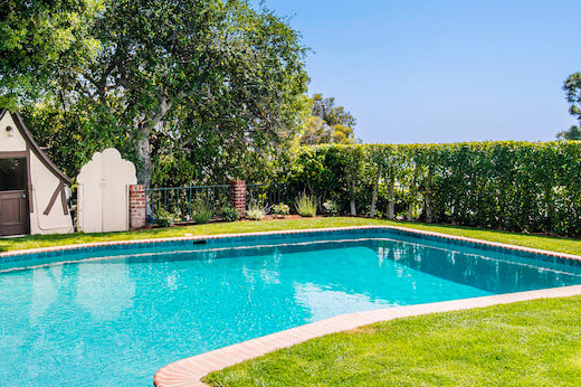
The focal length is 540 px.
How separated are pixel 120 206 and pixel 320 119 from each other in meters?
28.7

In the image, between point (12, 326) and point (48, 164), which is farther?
point (48, 164)

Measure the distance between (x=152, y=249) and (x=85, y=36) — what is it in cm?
562

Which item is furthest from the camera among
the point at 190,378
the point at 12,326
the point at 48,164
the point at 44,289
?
the point at 48,164

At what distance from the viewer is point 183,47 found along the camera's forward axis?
14965 millimetres

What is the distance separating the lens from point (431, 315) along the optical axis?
6607mm

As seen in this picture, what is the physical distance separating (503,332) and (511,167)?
34.1 ft

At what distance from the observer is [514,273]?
1169 centimetres

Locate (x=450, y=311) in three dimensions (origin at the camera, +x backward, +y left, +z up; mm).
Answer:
(-6900, -1775, -1352)

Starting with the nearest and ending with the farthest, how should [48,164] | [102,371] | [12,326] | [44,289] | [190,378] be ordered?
[190,378] → [102,371] → [12,326] → [44,289] → [48,164]

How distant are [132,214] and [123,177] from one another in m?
1.02

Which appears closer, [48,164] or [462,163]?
[48,164]

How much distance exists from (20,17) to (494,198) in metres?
12.9

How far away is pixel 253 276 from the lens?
10689 mm

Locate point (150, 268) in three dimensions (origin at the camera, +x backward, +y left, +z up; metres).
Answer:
(-10.79, 2.95, -1.53)

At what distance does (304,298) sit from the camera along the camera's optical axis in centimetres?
934

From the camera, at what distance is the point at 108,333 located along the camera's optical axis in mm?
6841

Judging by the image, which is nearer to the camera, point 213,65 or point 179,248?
point 179,248

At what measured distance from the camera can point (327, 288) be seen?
33.4 ft

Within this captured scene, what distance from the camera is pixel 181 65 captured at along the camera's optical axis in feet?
49.7

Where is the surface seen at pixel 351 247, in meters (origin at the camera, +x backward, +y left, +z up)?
(-14.46, -1.38, -1.34)

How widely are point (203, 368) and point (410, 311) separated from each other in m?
3.11

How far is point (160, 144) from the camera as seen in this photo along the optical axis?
1619cm
